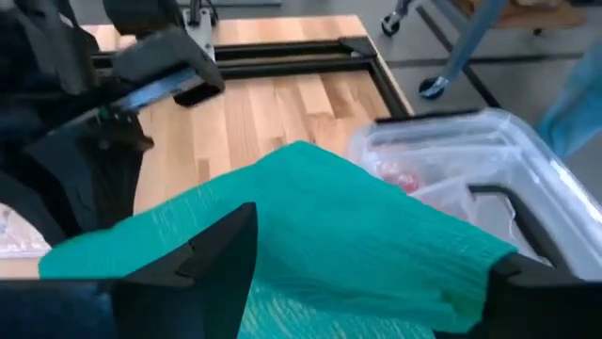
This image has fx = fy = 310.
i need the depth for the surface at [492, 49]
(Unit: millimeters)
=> 2067 millimeters
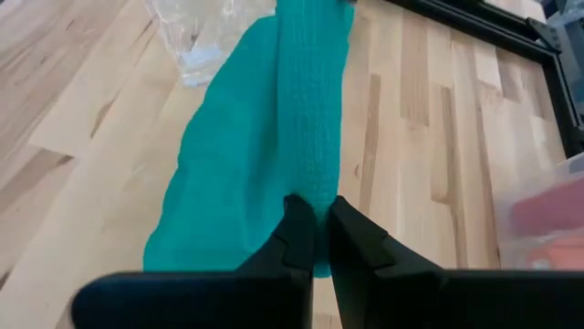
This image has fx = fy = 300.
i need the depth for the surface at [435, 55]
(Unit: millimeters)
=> 443 millimeters
